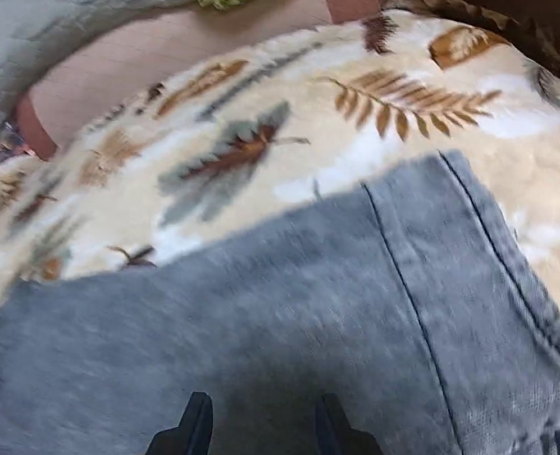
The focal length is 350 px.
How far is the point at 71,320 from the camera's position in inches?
8.98

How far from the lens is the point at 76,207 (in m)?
0.388

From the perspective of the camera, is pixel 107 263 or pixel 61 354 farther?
pixel 107 263

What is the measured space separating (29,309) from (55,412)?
130 millimetres

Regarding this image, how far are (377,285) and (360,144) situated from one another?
0.148m

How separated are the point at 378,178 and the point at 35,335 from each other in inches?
11.65

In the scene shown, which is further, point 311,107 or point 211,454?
point 311,107

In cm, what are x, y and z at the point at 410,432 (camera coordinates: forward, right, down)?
(11.4, 5.5, 7.9)

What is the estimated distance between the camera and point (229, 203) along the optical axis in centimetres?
27.5

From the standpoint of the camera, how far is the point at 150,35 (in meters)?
0.554

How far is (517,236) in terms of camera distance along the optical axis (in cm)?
17.0

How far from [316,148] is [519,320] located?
0.208m

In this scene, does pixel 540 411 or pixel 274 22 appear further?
pixel 274 22

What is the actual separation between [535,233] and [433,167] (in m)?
0.075

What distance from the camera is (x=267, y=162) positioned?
295 mm

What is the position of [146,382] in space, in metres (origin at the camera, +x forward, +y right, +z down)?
(0.173, -0.077, 0.086)

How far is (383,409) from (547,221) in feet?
0.517

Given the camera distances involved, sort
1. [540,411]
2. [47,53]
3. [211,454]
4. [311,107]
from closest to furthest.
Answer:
[540,411]
[211,454]
[311,107]
[47,53]

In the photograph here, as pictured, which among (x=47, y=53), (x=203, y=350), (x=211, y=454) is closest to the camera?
(x=211, y=454)

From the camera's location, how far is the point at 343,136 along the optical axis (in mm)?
288

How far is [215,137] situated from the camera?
14.12 inches

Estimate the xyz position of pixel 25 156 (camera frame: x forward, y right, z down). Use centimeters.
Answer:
(66.6, -60.2, -21.5)

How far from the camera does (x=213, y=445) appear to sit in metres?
0.134
